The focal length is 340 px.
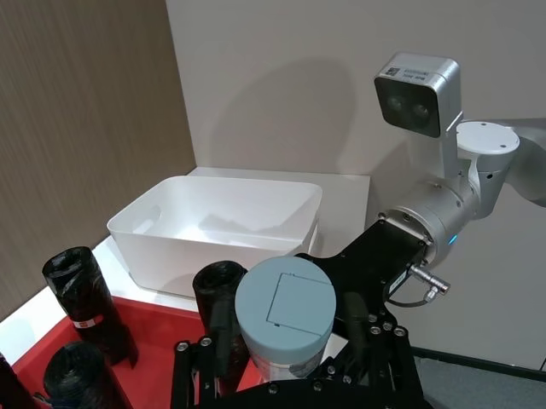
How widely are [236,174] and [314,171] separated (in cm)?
20.6

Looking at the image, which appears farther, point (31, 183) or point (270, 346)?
point (31, 183)

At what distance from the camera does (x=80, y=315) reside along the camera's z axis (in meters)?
0.343

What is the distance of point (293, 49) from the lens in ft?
2.415

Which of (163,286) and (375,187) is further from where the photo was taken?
(375,187)

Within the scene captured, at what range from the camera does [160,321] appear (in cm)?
40.0

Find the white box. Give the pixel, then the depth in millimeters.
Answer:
(205, 251), 438 millimeters

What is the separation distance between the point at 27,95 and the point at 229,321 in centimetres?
52.8

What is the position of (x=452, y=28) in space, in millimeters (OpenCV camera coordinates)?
(339, -328, 635)

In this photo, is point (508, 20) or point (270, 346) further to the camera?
point (508, 20)

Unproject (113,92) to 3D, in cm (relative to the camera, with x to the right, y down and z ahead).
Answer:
(-31.8, -21.3, 65.7)

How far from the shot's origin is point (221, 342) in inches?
6.34

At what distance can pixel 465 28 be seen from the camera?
62.9 centimetres

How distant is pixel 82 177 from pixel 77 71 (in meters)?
0.185

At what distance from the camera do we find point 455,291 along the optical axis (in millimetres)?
923

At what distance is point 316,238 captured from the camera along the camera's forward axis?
609 millimetres

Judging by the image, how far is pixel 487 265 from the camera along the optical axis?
85.8 cm

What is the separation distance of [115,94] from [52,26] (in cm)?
15.5
